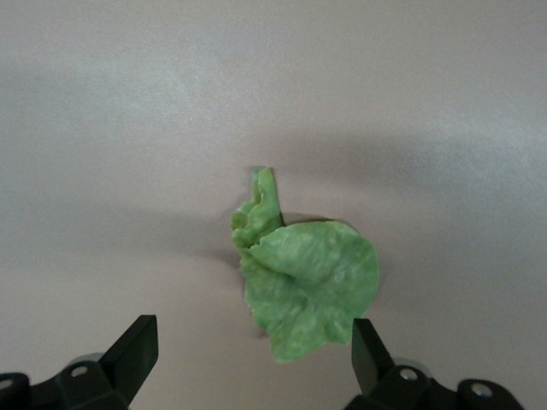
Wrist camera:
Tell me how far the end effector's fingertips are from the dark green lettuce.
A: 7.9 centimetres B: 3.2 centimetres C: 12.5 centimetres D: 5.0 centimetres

A

